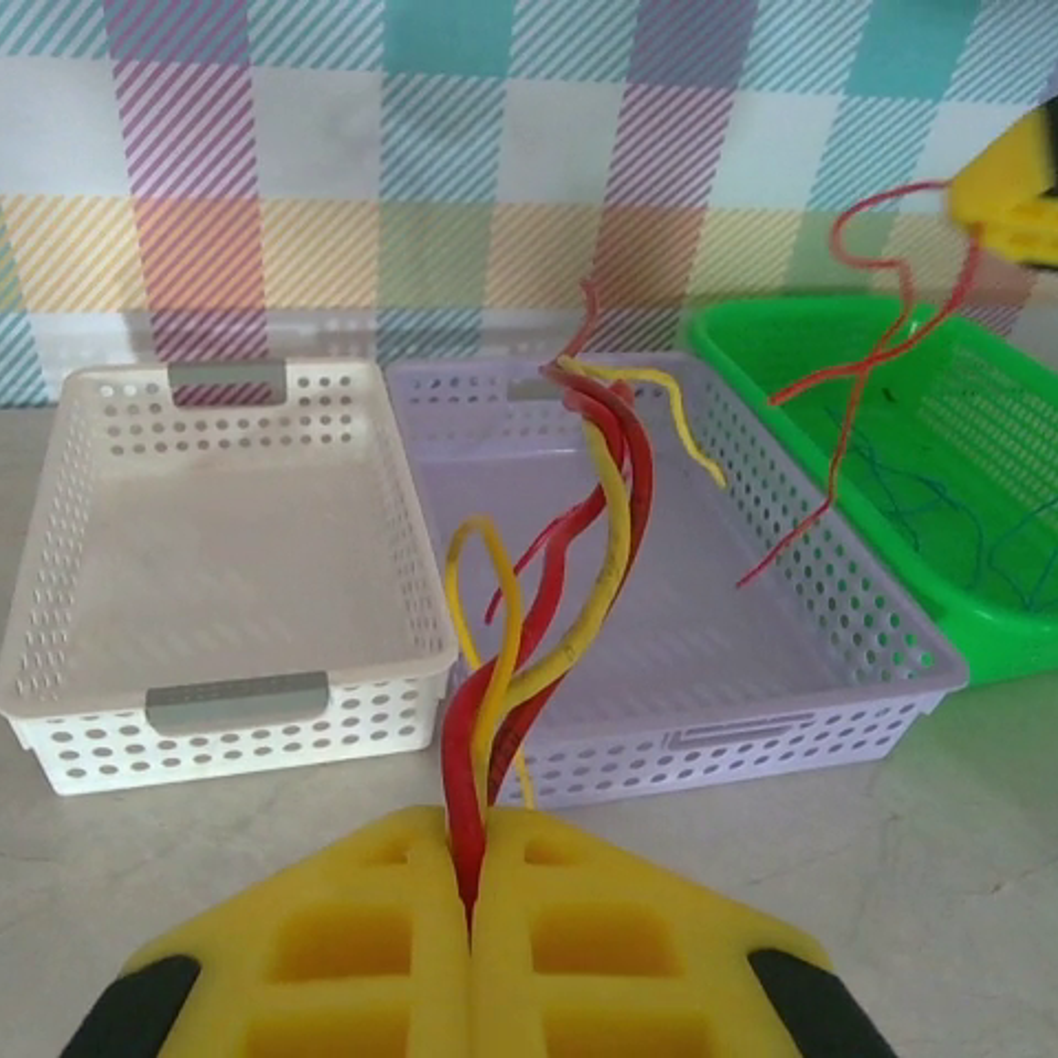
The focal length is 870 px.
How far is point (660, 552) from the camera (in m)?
0.608
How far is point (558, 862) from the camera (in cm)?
7.8
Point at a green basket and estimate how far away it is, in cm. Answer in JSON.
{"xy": [1021, 508], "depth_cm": 66.5}
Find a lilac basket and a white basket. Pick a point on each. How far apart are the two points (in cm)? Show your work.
Lilac basket: at (708, 682), depth ~ 51.8 cm
White basket: at (228, 611), depth ~ 52.9 cm
Difference across the image ~ 29.3 cm
Depth difference = 52.9 - 51.8 = 1.1 cm
Distance = sqrt(difference across the image**2 + depth difference**2) = sqrt(29.3**2 + 1.1**2) = 29.3 cm
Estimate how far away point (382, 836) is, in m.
0.084
